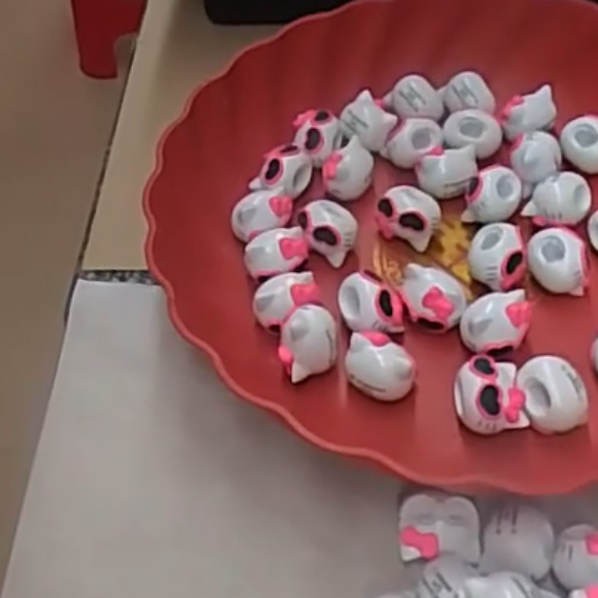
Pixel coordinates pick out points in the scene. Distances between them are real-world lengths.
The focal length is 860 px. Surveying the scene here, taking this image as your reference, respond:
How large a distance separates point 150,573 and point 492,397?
132mm

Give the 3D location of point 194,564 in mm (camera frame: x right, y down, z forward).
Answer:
(-36, 91, 301)

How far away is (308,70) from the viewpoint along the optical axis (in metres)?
0.391

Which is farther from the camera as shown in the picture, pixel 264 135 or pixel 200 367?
pixel 264 135

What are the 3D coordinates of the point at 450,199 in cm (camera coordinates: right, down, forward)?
(6.6, -4.4, 37.7)

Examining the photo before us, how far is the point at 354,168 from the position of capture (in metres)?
0.378

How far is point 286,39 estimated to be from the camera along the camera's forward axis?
0.389m

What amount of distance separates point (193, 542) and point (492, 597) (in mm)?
106

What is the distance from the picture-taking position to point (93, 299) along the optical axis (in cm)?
36.0

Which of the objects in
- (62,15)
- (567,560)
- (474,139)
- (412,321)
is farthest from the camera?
(62,15)

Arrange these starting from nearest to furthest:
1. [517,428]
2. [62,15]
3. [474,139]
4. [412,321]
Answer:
[517,428]
[412,321]
[474,139]
[62,15]

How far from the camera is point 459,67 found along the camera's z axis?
404mm

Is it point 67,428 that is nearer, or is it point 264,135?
point 67,428

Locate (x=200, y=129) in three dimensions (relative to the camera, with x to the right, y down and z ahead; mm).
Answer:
(-43, -75, 374)

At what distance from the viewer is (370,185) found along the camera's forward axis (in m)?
0.384

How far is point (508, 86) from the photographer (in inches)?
15.93

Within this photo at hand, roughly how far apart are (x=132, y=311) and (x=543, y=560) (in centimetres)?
18.2

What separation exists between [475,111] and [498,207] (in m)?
0.053

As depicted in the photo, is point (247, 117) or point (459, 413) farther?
point (247, 117)

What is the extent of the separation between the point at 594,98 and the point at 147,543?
27.1 centimetres

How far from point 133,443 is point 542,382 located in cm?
15.1

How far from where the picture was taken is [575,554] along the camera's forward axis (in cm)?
27.0

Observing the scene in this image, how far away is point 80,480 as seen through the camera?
1.041 ft
